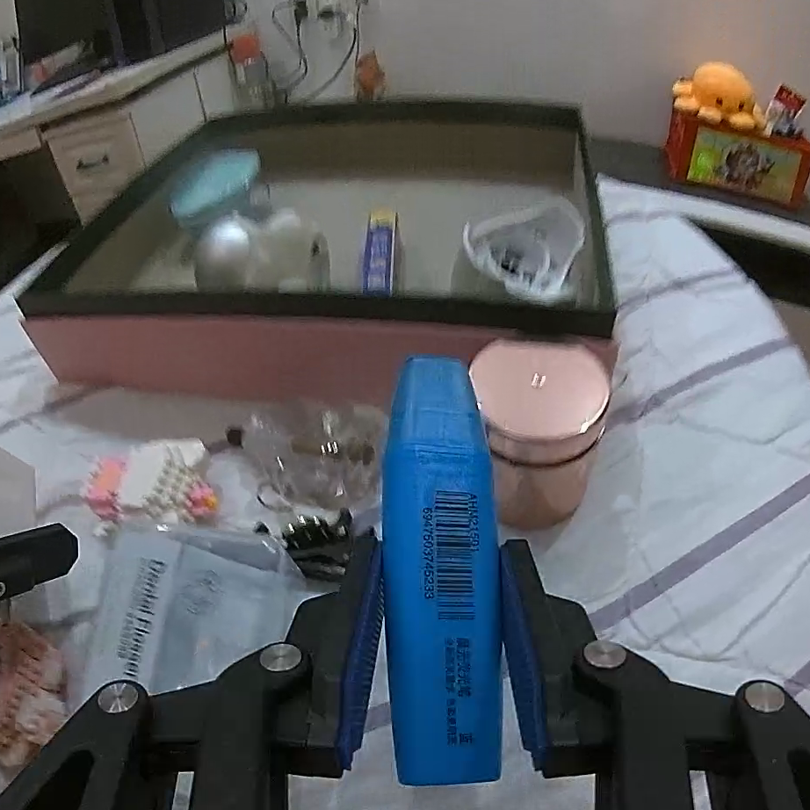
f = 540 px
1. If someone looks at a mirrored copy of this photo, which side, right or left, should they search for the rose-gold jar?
left
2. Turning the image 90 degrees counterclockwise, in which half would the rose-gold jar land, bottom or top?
top
